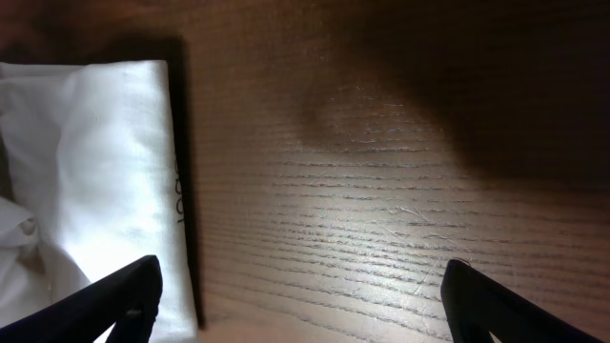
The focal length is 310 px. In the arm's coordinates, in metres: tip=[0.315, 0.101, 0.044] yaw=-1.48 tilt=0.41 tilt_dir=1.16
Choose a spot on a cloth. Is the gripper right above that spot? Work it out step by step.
Cloth: pixel (88, 132)
Where the gripper would land: (345, 217)
Gap right in the picture ≈ -0.134 m
Gap up in the picture ≈ 0.036 m
Picture right, in the arm's axes = (cos(yaw), sin(yaw)) = (cos(-1.48), sin(-1.48)) = (0.091, -0.996)
Picture up, in the arm's axes = (-sin(yaw), cos(yaw)) = (0.996, 0.091)
Move = gap right × picture right + gap up × picture up = -0.134 × (0.091, -0.996) + 0.036 × (0.996, 0.091) = (0.024, 0.137) m
Goal = tip + move = (0.315, 0.101) + (0.024, 0.137) = (0.339, 0.238) m
Distance to move = √(0.024² + 0.137²) = 0.139 m
Lined up (within 0.02 m)? 0.139 ≥ 0.02, so no
